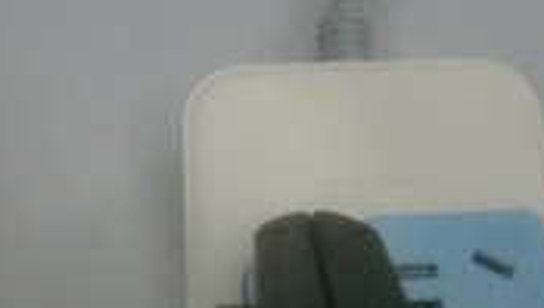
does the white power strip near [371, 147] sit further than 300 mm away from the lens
no

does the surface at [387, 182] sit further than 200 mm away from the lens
no

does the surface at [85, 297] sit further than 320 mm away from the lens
no

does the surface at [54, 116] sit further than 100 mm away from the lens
yes

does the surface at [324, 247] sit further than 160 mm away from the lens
no

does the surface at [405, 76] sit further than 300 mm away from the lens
no

